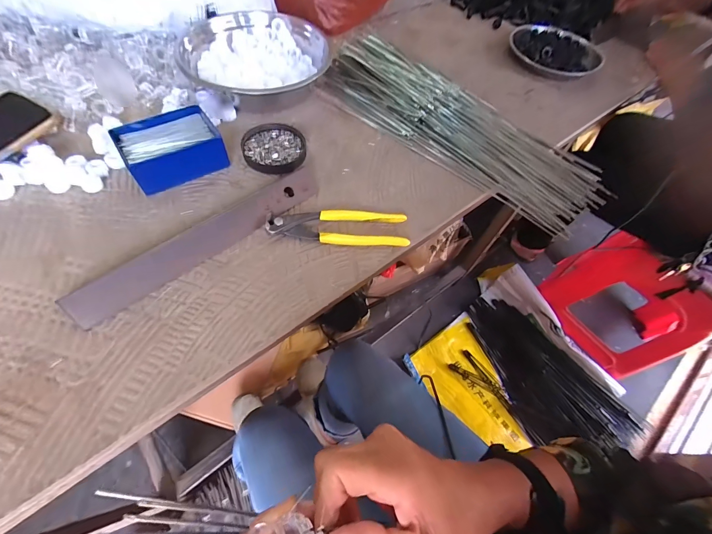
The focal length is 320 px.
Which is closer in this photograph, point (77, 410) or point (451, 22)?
point (77, 410)

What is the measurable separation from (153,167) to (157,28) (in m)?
0.304

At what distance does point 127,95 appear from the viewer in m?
0.467

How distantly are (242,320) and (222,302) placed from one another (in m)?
0.030

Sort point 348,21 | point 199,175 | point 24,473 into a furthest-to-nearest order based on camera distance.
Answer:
point 348,21, point 199,175, point 24,473

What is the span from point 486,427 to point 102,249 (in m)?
1.108

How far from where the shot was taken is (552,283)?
53.57 inches

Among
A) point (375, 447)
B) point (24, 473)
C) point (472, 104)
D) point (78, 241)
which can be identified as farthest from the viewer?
point (472, 104)

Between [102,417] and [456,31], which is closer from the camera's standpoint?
[102,417]

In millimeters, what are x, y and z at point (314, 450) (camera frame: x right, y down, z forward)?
(-64, 282, 486)

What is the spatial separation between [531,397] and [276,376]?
0.852 metres

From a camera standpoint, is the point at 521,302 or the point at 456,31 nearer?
the point at 456,31

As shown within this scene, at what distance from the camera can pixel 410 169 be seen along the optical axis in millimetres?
454

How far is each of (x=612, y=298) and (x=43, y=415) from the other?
178.0 centimetres

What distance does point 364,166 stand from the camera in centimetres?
44.7

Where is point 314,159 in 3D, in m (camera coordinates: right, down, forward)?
(-0.057, -0.150, 0.442)

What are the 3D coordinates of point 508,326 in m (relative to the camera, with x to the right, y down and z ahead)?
(0.572, 0.224, 1.185)

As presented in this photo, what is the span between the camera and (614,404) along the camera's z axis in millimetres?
1093

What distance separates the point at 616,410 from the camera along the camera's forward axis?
1.080m

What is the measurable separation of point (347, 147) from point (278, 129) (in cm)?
10.4

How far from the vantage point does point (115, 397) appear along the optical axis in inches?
10.87

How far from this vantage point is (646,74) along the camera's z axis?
64.9 centimetres

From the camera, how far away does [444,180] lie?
451mm
